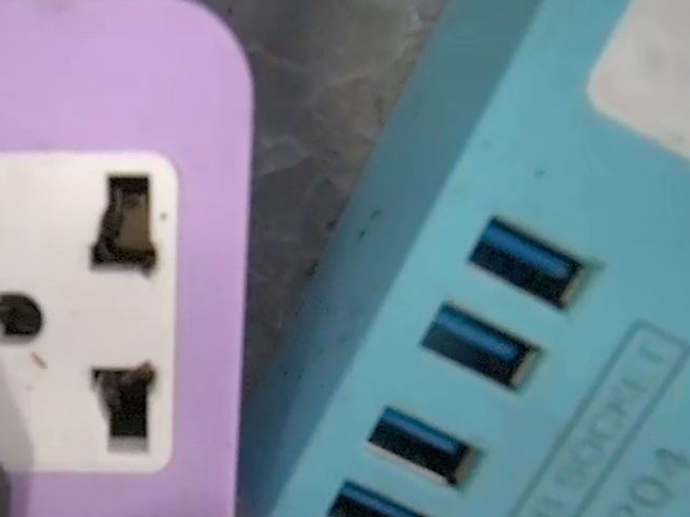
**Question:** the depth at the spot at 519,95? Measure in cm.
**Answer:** I'd estimate 8.3 cm.

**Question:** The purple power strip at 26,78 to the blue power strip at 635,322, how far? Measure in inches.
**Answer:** It comes to 2.7 in.

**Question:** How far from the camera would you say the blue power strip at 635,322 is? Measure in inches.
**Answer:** Roughly 3.5 in from the viewpoint.

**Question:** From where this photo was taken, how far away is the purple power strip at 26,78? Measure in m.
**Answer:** I'd say 0.070 m.

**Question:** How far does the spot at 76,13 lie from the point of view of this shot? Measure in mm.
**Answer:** I'd estimate 71 mm.

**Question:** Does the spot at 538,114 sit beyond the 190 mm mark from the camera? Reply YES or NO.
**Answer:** NO

